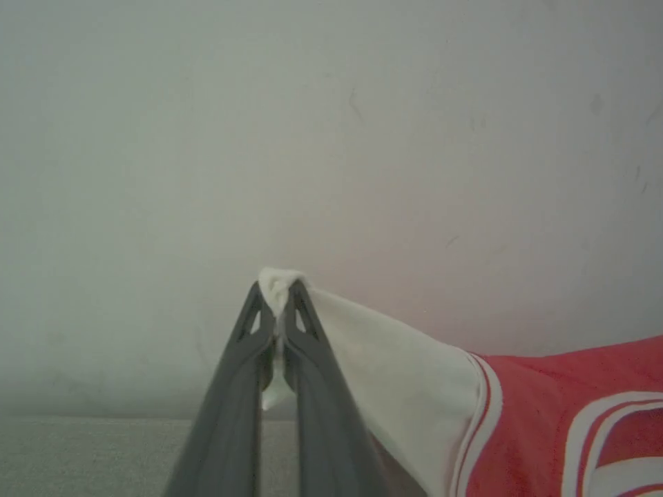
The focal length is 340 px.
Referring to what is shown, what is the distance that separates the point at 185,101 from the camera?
255 mm

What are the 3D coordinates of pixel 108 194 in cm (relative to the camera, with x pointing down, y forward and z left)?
(-4.8, 27.4, 19.3)

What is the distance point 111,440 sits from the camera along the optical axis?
22.6 centimetres

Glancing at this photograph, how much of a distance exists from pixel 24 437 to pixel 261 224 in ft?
0.817

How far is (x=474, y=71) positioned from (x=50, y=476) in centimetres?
42.8

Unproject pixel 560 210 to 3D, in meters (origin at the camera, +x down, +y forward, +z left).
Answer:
(-0.036, 0.355, -0.223)

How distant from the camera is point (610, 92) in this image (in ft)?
1.022

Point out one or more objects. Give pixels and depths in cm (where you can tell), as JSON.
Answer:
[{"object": "pale wall", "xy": [125, 139], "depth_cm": 25.8}, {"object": "garment", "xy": [546, 407]}]

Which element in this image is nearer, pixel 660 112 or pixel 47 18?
pixel 47 18

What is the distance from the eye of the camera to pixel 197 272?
12.55 inches

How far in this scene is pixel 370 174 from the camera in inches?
12.05

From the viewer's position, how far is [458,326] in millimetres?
400

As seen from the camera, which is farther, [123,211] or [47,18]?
[123,211]

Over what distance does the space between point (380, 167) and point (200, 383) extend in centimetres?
31.4

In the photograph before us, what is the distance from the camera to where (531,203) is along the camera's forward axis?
0.346 metres

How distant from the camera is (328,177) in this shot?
0.301m

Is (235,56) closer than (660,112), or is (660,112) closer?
(235,56)

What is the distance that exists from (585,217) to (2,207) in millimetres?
551
